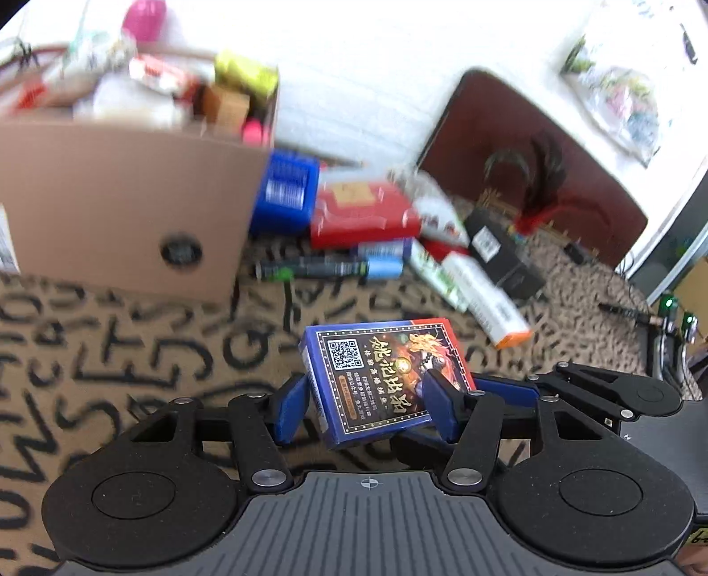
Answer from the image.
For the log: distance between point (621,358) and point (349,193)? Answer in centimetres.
52.9
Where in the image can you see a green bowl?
no green bowl visible
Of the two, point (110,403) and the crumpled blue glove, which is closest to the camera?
no crumpled blue glove in view
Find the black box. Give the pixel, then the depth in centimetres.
(501,252), 35.2 centimeters
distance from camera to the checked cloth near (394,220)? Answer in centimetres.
not in the image
